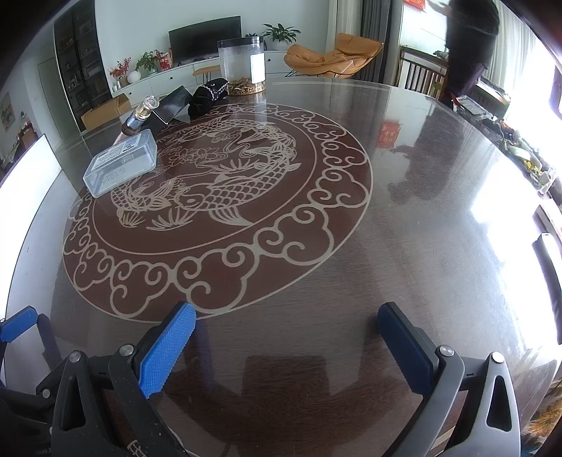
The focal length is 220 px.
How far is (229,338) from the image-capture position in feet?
0.341

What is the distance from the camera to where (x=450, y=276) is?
12.1cm

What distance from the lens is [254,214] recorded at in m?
0.153

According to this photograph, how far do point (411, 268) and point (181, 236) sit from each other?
16.1 cm

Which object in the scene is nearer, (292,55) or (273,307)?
(273,307)

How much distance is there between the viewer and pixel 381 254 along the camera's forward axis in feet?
0.437

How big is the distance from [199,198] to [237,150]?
7.5 cm

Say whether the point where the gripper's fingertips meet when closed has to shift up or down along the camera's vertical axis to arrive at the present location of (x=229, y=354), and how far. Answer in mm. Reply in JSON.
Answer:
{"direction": "down", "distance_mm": 22}

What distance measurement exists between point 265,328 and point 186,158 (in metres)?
0.189

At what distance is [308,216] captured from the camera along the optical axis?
0.499 ft

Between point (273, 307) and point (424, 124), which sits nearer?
point (273, 307)

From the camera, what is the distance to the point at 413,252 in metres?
0.134

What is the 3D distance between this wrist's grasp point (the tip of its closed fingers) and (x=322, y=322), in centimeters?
2.8

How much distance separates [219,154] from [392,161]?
0.182 m

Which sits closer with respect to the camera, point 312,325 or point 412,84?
point 312,325

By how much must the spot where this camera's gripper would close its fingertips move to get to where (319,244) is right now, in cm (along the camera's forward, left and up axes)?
(0.9, -2.1, 3.4)

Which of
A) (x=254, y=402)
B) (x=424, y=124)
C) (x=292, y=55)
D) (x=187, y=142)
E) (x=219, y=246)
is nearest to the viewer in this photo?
(x=254, y=402)

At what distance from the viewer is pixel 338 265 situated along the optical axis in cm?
12.9

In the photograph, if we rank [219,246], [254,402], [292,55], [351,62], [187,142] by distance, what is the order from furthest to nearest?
1. [292,55]
2. [351,62]
3. [187,142]
4. [219,246]
5. [254,402]

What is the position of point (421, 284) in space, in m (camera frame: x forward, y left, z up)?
(0.119, -0.089, -0.029)

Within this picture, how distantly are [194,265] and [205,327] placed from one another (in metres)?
0.041

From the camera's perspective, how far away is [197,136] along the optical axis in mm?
231

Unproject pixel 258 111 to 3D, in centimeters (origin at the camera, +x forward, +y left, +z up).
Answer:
(26.9, 3.8, 18.6)

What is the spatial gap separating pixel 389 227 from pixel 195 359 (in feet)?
0.500

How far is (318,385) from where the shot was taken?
3.53 inches

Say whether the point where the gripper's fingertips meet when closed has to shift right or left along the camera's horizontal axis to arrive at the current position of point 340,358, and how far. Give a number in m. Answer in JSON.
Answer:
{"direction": "right", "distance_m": 0.028}

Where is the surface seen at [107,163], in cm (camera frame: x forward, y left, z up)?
(15.8, 18.4, 8.1)
